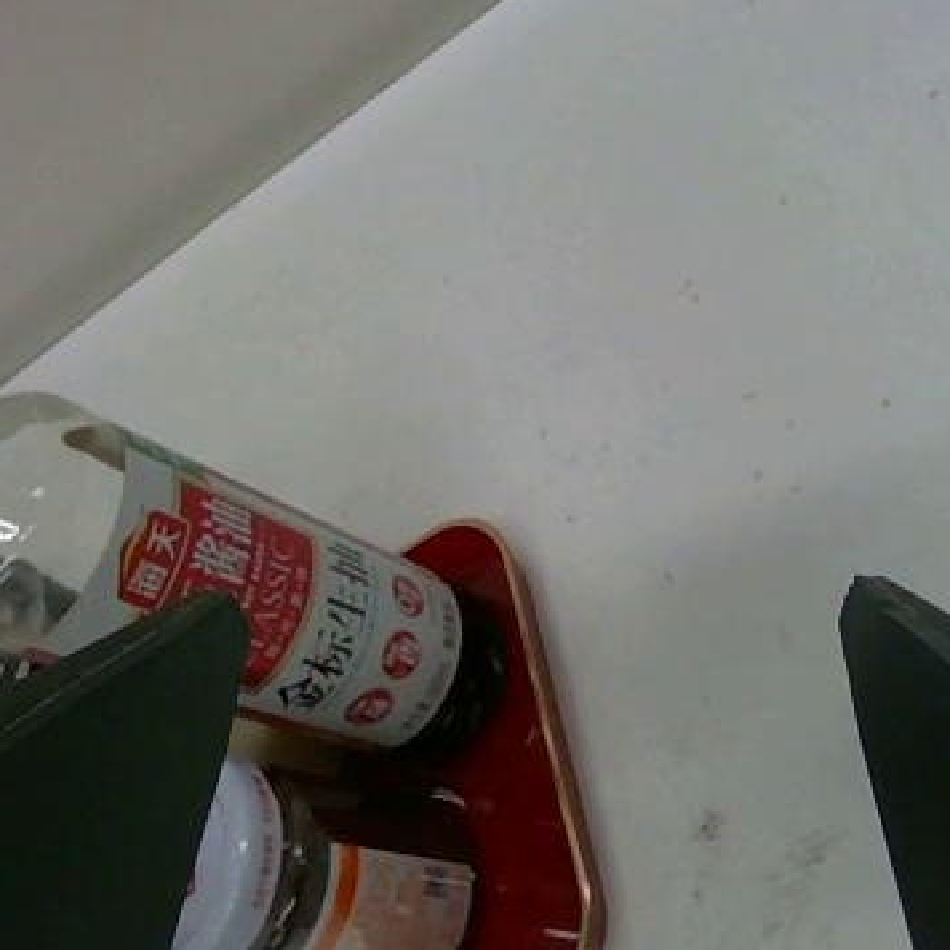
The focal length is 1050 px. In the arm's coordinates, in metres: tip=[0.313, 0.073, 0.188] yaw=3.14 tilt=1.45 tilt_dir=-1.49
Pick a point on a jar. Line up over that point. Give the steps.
Jar: at (324, 889)
Where the gripper would land: (938, 823)
Gap right in the picture ≈ -0.142 m
Gap up in the picture ≈ -0.010 m
Picture right, in the arm's axes = (cos(yaw), sin(yaw)) = (cos(3.14), sin(3.14)) = (-1.000, 0.002)
Picture up, in the arm's axes = (-sin(yaw), cos(yaw)) = (-0.002, -1.000)
Move = gap right × picture right + gap up × picture up = -0.142 × (-1.000, 0.002) + (-0.010) × (-0.002, -1.000) = (0.142, 0.010) m
Target = tip + move = (0.313, 0.073) + (0.142, 0.010) = (0.455, 0.083) m
Length of the move = √(0.142² + 0.010²) = 0.142 m
Lined up before the move (within 0.02 m)? 0.142 ≥ 0.02, so no
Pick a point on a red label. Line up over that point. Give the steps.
Red label: at (217, 543)
Where the gripper would land: (938, 823)
Gap right in the picture ≈ -0.130 m
Gap up in the picture ≈ 0.065 m
Picture right, in the arm's axes = (cos(yaw), sin(yaw)) = (cos(3.14), sin(3.14)) = (-1.000, 0.002)
Picture up, in the arm's axes = (-sin(yaw), cos(yaw)) = (-0.002, -1.000)
Move = gap right × picture right + gap up × picture up = -0.130 × (-1.000, 0.002) + 0.065 × (-0.002, -1.000) = (0.130, -0.065) m
Target = tip + move = (0.313, 0.073) + (0.130, -0.065) = (0.443, 0.008) m
Length of the move = √(0.130² + (-0.065)²) = 0.145 m
Lined up before the move (within 0.02 m)? 0.145 ≥ 0.02, so no
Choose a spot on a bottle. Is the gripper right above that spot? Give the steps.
Bottle: at (28, 527)
Where the gripper would land: (938, 823)
Gap right in the picture ≈ -0.142 m
Gap up in the picture ≈ 0.055 m
Picture right, in the arm's axes = (cos(yaw), sin(yaw)) = (cos(3.14), sin(3.14)) = (-1.000, 0.002)
Picture up, in the arm's axes = (-sin(yaw), cos(yaw)) = (-0.002, -1.000)
Move = gap right × picture right + gap up × picture up = -0.142 × (-1.000, 0.002) + 0.055 × (-0.002, -1.000) = (0.142, -0.055) m
Target = tip + move = (0.313, 0.073) + (0.142, -0.055) = (0.455, 0.018) m
Length of the move = √(0.142² + (-0.055)²) = 0.152 m
Lined up (within 0.02 m)? 0.152 ≥ 0.02, so no
